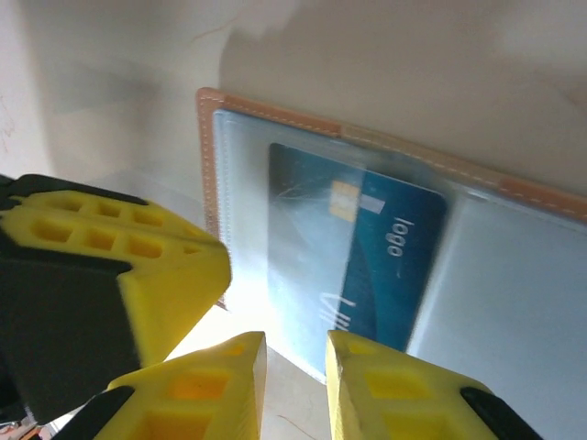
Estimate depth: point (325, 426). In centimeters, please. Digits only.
17.4
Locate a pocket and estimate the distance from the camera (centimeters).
(367, 243), 10.4 centimetres
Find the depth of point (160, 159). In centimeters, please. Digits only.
17.4
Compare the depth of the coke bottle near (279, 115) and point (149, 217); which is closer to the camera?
not in the image
